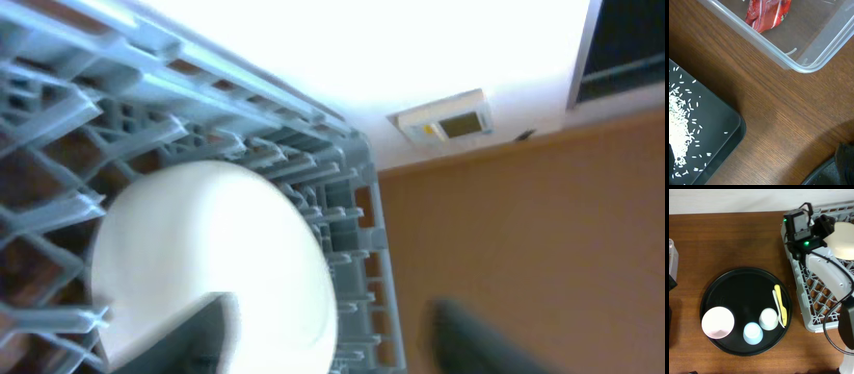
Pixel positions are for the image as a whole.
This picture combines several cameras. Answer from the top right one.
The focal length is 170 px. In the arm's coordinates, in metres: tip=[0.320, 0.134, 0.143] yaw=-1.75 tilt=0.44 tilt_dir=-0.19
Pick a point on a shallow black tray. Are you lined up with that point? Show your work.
Shallow black tray: at (721, 128)
Going straight down, the gripper lands at: (754, 113)
Gap right in the picture ≈ -0.049 m
Gap up in the picture ≈ -0.022 m
Picture right, in the arm's axes = (cos(yaw), sin(yaw)) = (cos(-1.75), sin(-1.75)) = (-0.178, -0.984)
Picture up, in the arm's axes = (-sin(yaw), cos(yaw)) = (0.984, -0.178)
Move = gap right × picture right + gap up × picture up = -0.049 × (-0.178, -0.984) + (-0.022) × (0.984, -0.178) = (-0.013, 0.052) m
Goal = tip + move = (0.320, 0.134) + (-0.013, 0.052) = (0.307, 0.186) m
Length of the move = √((-0.013)² + 0.052²) = 0.054 m
Lined up (within 0.02 m)? 0.054 ≥ 0.02, so no
